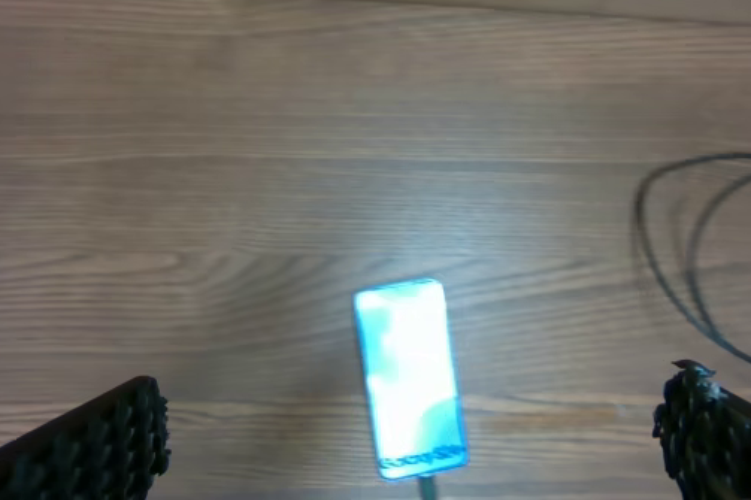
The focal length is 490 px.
Q: the phone at (x=400, y=308) less than 200 millimetres from the end effector fingertips
1: No
2: Yes
A: 1
